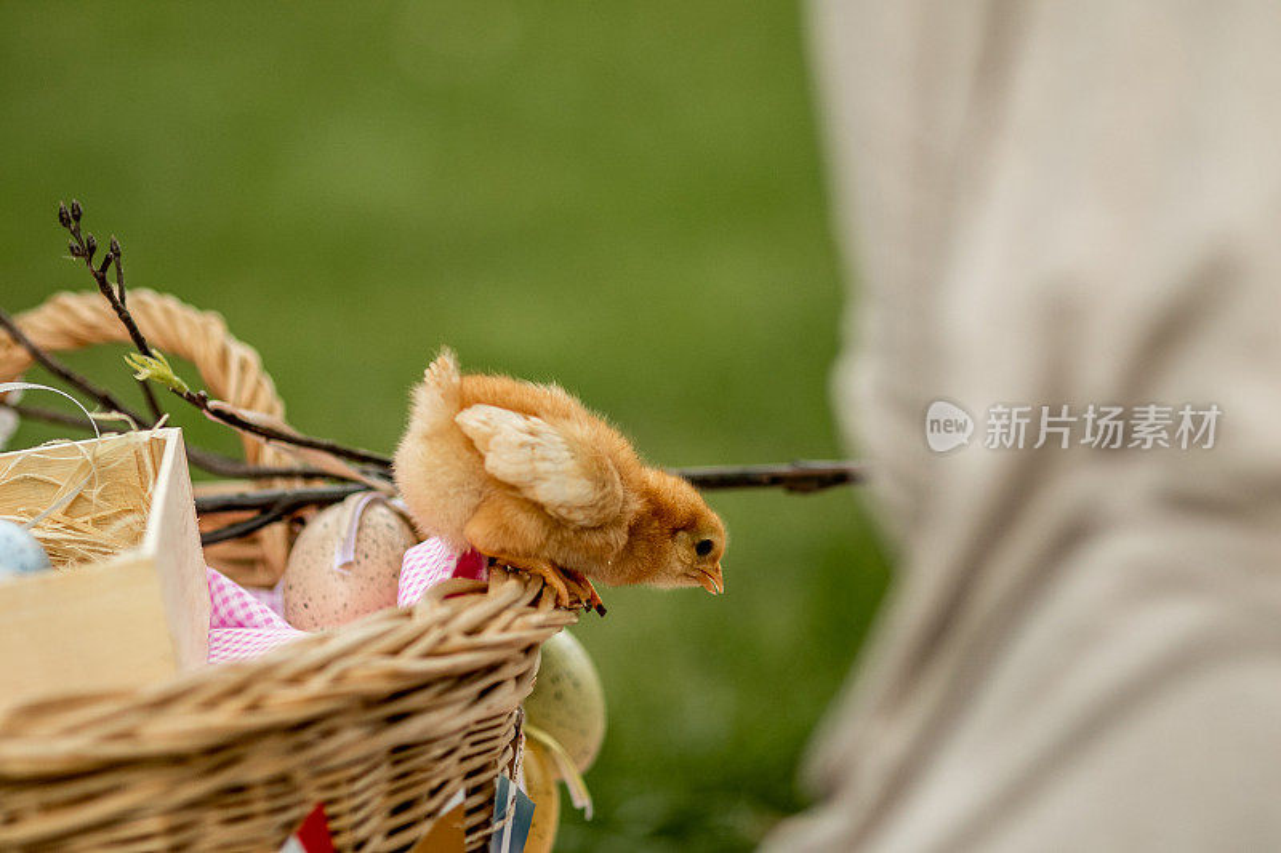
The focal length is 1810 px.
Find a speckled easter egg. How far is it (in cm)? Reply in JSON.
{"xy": [569, 700], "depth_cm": 56.5}
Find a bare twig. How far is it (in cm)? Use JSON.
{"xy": [695, 476], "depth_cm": 59.1}
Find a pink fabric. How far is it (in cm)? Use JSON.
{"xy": [271, 629], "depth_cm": 53.0}
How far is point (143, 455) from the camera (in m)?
0.525
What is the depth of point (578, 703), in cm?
56.7
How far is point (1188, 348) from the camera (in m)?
0.616
